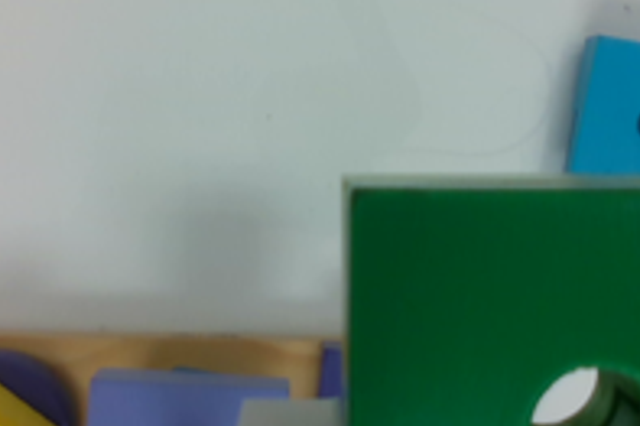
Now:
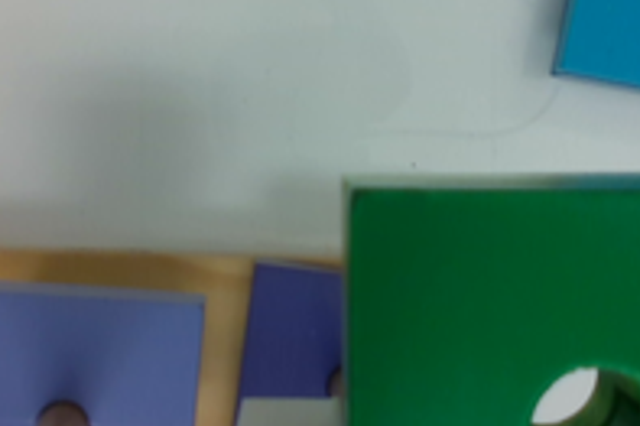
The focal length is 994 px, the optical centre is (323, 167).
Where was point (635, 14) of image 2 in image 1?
[628, 140]
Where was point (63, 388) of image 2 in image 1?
out of view
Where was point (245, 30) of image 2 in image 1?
[311, 155]
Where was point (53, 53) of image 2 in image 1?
[159, 176]
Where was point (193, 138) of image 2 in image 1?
[270, 242]
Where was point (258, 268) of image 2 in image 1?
[325, 351]
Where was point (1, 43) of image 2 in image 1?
[118, 169]
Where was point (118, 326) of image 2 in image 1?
[224, 406]
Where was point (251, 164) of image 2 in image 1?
[317, 262]
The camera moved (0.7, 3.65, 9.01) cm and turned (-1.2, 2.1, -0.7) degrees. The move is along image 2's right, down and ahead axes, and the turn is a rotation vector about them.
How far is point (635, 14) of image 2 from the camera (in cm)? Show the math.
Match in image 1: (628, 140)
Lens distortion: small
Without the rotation = (628, 140) rotated by (1.2, -2.1, 0.7) degrees = (589, 123)
Disparity in y = 123 - 14 = 109 px
Pixels from centre = 123 - 167 = -44 px
Depth = (focal length × move down - pixels from centre × move ahead) / disparity = (994 × 3.65 - (-44) × 9.01) / 109 = (3628.1 - (-396.44)) / 109 = 4024.54 / 109 = 36.9 cm
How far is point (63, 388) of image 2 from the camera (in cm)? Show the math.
Match in image 1: out of view, so can't triangulate
Depth ≈ 29.5 cm
